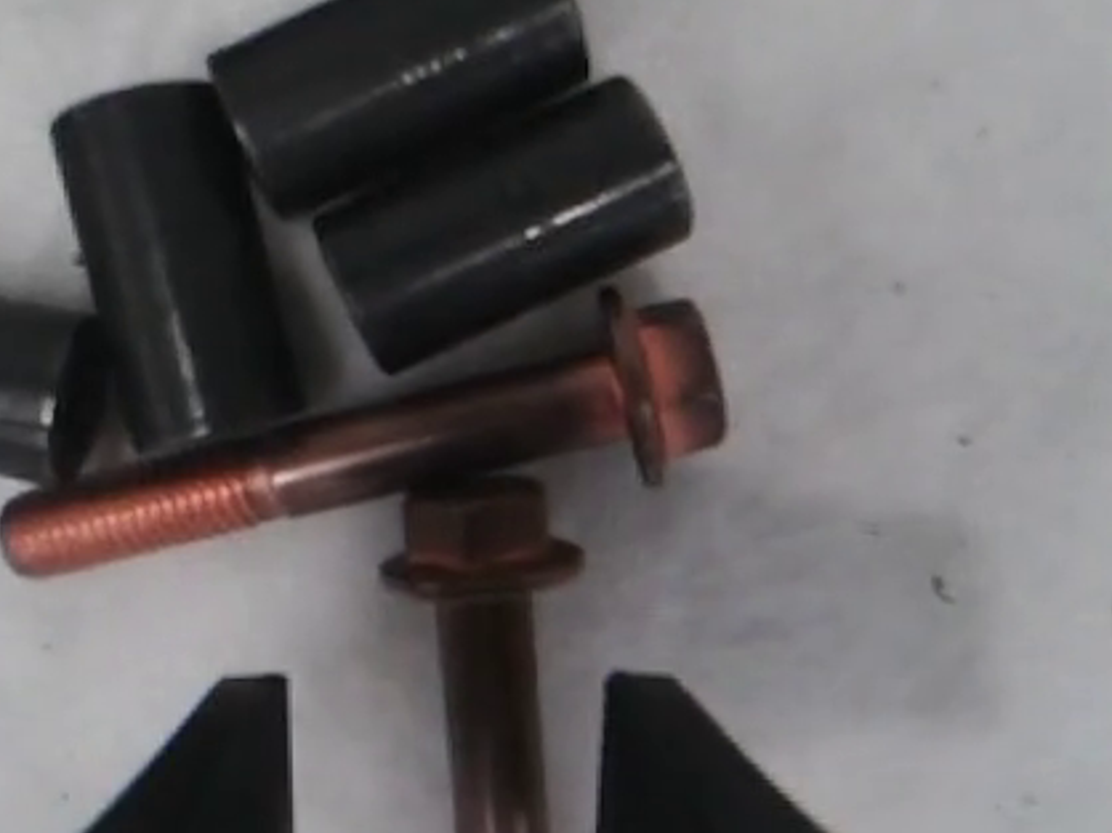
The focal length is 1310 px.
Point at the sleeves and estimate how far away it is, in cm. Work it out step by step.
Position in the image: (498, 219)
Edges: (344, 300), (672, 147)
Span in pixels = sqrt((672 - 344)^2 + (300 - 147)^2) = 362 px
Actual span: about 3.5 cm
Depth = focal length * actual span / span in pixels = 1310 * 3.5 / 362 = 12.7 cm
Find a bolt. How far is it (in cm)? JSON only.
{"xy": [498, 823], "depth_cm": 13.5}
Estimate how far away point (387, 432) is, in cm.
12.9
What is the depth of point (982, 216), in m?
0.140
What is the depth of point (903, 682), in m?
0.143
